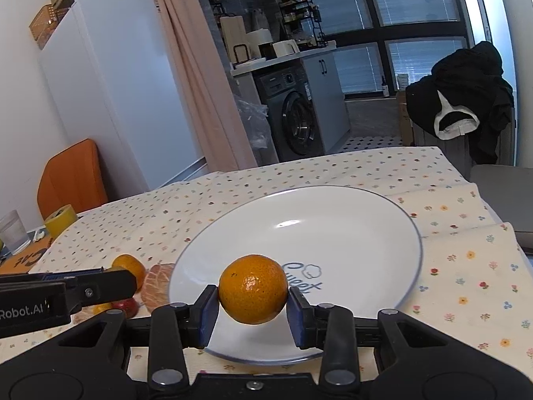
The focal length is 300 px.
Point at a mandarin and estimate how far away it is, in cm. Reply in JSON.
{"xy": [253, 294], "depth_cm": 13.1}
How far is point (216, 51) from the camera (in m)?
1.153
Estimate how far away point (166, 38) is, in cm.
102.9
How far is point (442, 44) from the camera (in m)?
1.745
